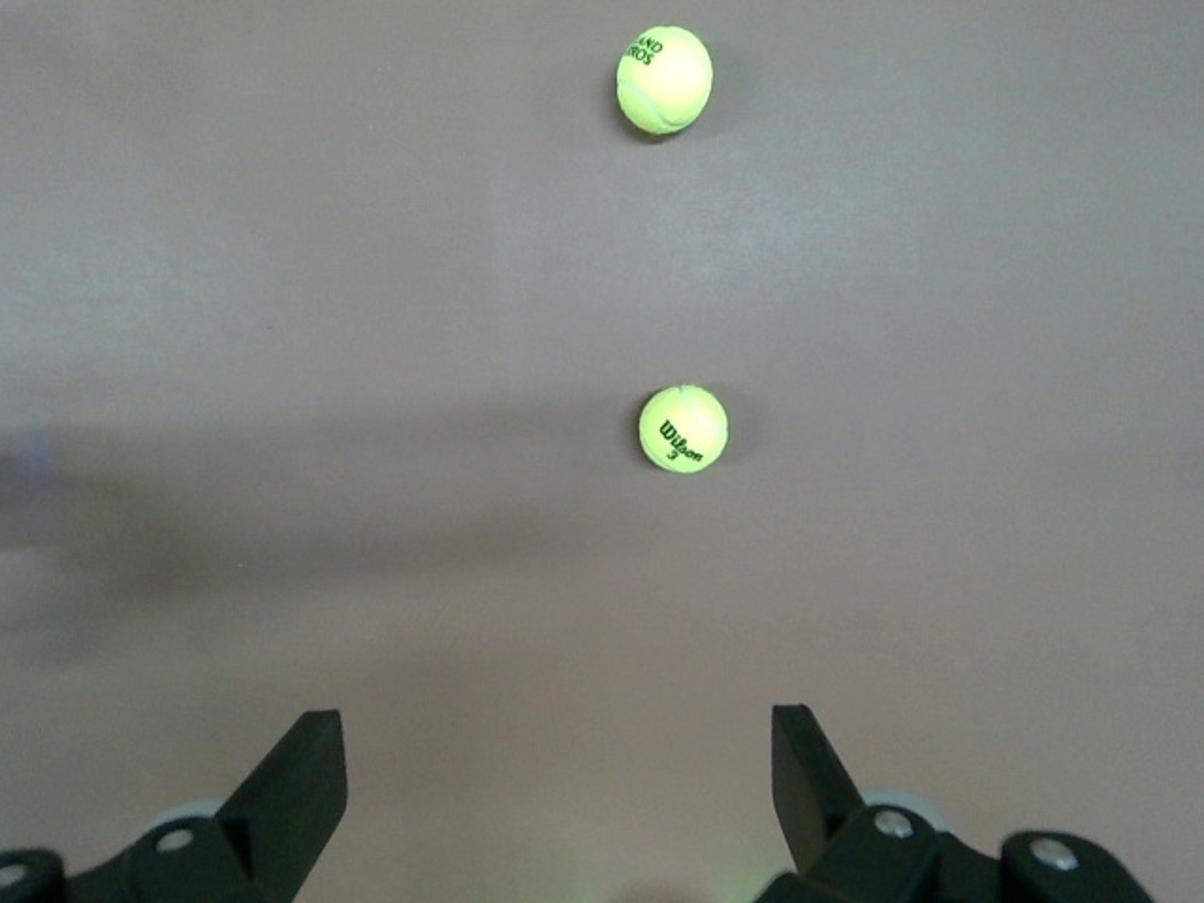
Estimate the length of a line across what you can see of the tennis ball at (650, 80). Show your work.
True size ≈ 6.5 cm
Endpoints: (617, 80), (712, 80)
Apparent size = 712 - 617 = 95 px
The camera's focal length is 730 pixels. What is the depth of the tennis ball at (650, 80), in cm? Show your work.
Depth = focal length * true size / apparent size = 730 * 6.5 / 95 = 49.9 cm
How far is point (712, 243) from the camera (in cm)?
57.1
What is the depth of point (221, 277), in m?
0.579
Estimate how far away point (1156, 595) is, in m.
0.629
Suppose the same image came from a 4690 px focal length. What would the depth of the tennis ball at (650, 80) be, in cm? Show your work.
Depth = focal length * true size / apparent size = 4690 * 6.5 / 95 = 320.9 cm
